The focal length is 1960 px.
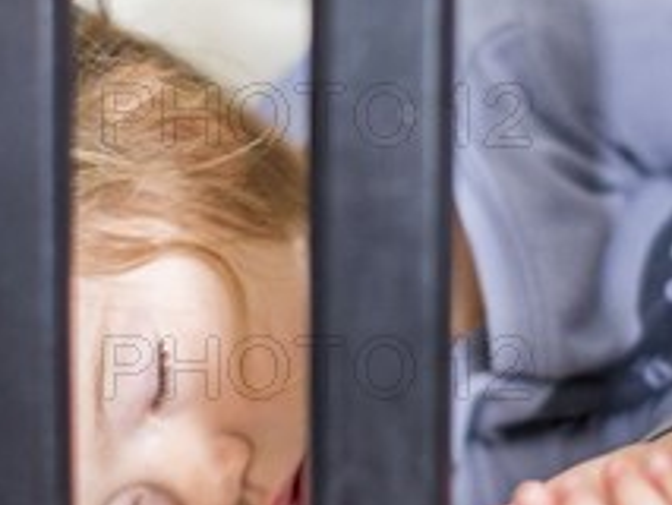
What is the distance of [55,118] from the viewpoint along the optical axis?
1.95 feet

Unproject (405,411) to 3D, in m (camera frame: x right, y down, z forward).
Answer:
(0.02, 0.05, 0.59)

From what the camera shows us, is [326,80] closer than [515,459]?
Yes

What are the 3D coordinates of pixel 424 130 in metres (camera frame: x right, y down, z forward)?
(0.03, -0.04, 0.57)

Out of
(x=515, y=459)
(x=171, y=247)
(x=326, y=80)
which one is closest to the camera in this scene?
(x=326, y=80)

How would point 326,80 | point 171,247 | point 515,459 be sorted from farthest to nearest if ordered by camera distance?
1. point 515,459
2. point 171,247
3. point 326,80

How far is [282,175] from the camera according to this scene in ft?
3.29

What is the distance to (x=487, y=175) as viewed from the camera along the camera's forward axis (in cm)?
105

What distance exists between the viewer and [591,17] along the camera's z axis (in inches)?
42.5

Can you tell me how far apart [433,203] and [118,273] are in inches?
12.6

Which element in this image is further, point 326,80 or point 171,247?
point 171,247

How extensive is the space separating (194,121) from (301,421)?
0.16 meters

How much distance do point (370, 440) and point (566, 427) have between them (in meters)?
0.49

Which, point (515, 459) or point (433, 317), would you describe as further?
point (515, 459)

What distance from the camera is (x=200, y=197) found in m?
0.93

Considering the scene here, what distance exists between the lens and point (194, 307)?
2.91ft

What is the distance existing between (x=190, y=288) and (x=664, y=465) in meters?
0.27

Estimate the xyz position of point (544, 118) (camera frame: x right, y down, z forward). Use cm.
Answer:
(12, -7, 108)

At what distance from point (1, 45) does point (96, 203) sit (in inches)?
12.3

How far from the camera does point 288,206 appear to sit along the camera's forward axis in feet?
3.26

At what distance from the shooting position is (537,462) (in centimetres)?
105

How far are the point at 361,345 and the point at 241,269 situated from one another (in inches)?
13.9

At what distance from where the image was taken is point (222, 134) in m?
0.98
